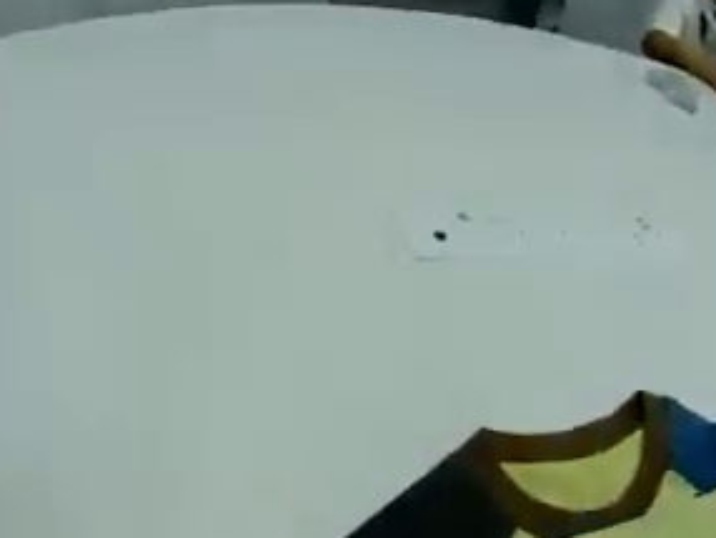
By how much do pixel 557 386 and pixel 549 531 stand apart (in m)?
0.094

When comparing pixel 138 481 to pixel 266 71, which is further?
pixel 266 71

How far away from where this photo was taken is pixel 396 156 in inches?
17.82

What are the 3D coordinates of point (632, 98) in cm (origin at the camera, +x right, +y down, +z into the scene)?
(44.6, -28.3, 74.4)

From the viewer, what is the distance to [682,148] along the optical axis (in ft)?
2.103

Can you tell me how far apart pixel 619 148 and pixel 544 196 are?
8.30 inches

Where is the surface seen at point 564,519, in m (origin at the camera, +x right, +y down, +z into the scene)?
(0.108, 0.118, 0.230)

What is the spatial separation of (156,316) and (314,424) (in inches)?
4.39

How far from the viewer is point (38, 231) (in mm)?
327

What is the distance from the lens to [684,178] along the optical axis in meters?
0.566

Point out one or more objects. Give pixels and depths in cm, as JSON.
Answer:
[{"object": "white table", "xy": [201, 223], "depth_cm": 35.1}]

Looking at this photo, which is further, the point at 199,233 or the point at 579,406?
the point at 199,233

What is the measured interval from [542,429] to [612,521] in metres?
0.066

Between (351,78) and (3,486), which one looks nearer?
(3,486)

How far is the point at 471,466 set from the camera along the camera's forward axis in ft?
0.804

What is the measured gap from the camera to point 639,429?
278 mm

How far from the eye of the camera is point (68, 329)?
270 millimetres

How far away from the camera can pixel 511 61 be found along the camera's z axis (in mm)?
724
